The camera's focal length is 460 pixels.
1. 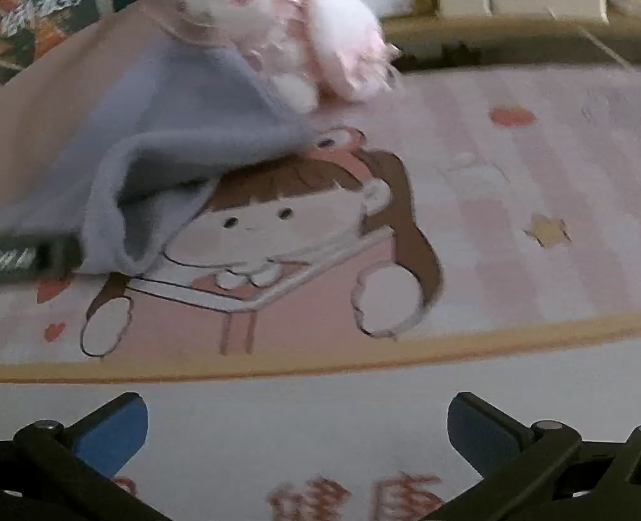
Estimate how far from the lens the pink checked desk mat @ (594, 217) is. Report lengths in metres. About 0.229 metres.
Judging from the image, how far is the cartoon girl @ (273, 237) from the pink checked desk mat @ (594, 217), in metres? About 0.186 metres.
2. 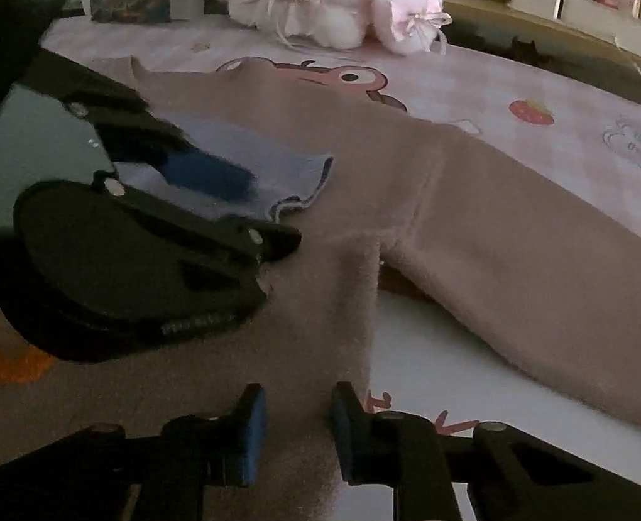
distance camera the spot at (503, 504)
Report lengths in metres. About 0.065 metres.
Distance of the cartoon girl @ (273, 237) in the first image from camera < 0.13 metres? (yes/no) No.
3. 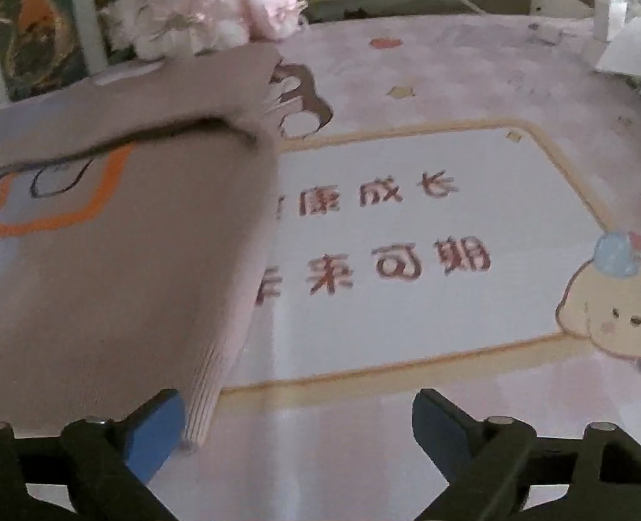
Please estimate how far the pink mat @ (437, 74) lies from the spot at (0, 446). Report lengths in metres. About 0.433 metres.
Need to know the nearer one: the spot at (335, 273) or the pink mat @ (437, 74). The spot at (335, 273).
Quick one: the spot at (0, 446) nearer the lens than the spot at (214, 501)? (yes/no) Yes.
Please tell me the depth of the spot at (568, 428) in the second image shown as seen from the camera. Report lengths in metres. About 0.159 metres.
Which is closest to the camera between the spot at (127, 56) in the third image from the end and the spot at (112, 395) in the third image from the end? The spot at (112, 395) in the third image from the end.
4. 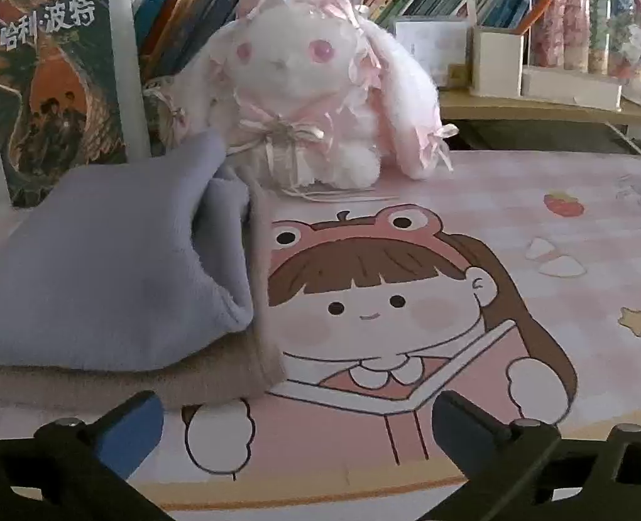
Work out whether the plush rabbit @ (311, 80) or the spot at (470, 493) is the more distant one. The plush rabbit @ (311, 80).
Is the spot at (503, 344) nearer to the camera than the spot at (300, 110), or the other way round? The spot at (503, 344).
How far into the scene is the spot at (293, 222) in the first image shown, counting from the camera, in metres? About 0.279 metres.
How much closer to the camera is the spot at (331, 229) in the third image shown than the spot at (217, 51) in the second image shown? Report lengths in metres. 0.132 metres.
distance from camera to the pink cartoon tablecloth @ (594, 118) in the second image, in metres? About 0.330 metres.
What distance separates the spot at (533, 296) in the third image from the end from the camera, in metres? About 0.194 metres.
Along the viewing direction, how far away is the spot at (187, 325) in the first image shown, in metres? About 0.235 metres.
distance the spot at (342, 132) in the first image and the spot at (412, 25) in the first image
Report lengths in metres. About 0.167 metres.
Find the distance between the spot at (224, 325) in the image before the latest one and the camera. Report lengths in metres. About 0.213 metres.
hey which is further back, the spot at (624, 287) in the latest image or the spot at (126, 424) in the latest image The spot at (624, 287) in the latest image.
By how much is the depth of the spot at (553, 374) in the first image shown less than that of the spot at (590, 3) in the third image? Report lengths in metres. 0.375 metres.
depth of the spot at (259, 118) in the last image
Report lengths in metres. About 0.357 metres.
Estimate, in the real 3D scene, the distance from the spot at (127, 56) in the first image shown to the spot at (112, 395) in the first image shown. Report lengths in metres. About 0.290 metres.
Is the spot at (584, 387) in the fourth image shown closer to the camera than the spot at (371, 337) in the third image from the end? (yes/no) No.
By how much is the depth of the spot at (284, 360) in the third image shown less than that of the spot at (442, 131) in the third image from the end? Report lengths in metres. 0.060 metres.
